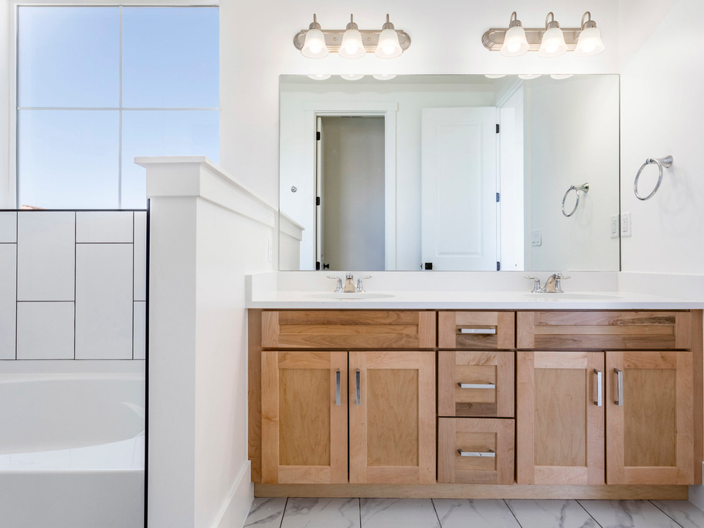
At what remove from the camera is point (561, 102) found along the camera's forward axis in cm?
205

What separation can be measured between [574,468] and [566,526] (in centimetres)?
19

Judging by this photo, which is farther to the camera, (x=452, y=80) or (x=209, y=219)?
(x=452, y=80)

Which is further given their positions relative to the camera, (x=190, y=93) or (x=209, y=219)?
(x=190, y=93)

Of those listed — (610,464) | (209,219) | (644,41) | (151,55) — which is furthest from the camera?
(151,55)

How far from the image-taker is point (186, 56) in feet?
7.20

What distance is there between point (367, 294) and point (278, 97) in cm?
103

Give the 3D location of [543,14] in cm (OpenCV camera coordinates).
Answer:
(91, -119, 204)

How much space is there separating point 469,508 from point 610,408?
2.01 feet

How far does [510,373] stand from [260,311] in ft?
3.04

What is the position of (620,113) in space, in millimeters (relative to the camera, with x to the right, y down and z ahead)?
(1275, -715, 2029)

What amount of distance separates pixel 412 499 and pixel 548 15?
7.02 ft

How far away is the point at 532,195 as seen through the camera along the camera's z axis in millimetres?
2032

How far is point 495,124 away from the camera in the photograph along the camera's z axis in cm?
202

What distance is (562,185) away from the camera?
2044 millimetres

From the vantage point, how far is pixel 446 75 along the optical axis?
80.0 inches

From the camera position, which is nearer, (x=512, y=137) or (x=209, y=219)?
(x=209, y=219)

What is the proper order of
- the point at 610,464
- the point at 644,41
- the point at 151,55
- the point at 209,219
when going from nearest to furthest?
the point at 209,219 < the point at 610,464 < the point at 644,41 < the point at 151,55

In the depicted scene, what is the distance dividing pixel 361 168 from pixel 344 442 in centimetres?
120

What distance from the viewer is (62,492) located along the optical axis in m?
1.04

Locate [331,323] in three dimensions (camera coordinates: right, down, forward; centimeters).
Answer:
(-8, 22, 155)

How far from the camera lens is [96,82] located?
2.17 meters

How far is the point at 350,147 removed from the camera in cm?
202
